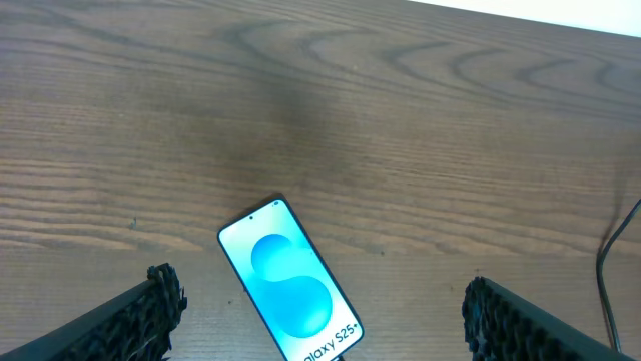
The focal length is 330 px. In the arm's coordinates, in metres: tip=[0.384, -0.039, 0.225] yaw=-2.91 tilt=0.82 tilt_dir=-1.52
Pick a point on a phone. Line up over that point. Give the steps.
Phone: pixel (303, 306)
Going straight down, the gripper lands at: (274, 296)
Offset right in the image ≈ 0.028 m
Offset up in the image ≈ -0.009 m
Image right, in the arm's axes = (cos(yaw), sin(yaw)) = (cos(-2.91), sin(-2.91)) = (-0.973, -0.230)
Image up, in the arm's axes = (-sin(yaw), cos(yaw)) = (0.230, -0.973)
Move = offset right * image right + offset up * image up = 0.028 * (-0.973, -0.230) + (-0.009) * (0.230, -0.973) = (-0.029, 0.002) m
New position = tip + move = (0.384, -0.039) + (-0.029, 0.002) = (0.355, -0.037) m
Distance to move = sqrt((-0.029)^2 + 0.002^2) = 0.029 m
Already lined up (within 0.02 m)? 0.029 >= 0.02, so no
